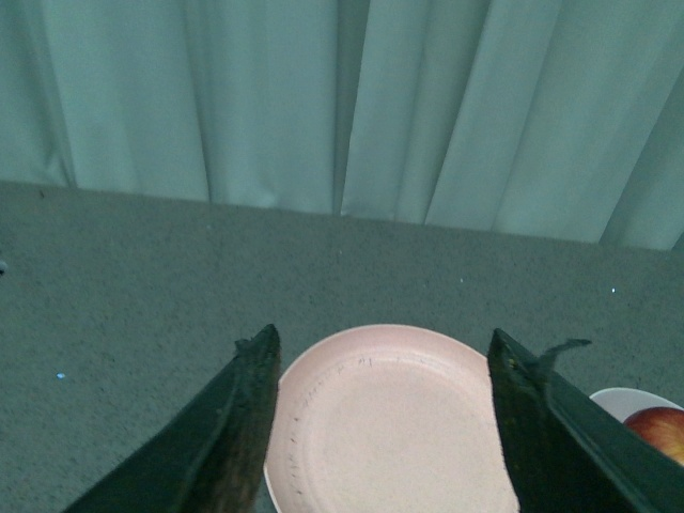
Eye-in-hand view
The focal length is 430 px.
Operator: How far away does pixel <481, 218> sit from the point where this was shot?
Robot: 62.1 centimeters
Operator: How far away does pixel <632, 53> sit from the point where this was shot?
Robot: 48.3 centimeters
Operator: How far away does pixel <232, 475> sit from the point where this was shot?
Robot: 7.0 centimeters
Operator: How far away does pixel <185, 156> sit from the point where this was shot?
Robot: 59.9 centimeters
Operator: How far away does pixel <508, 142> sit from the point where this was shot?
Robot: 54.6 centimeters
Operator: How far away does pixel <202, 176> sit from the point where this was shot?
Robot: 61.9 centimeters
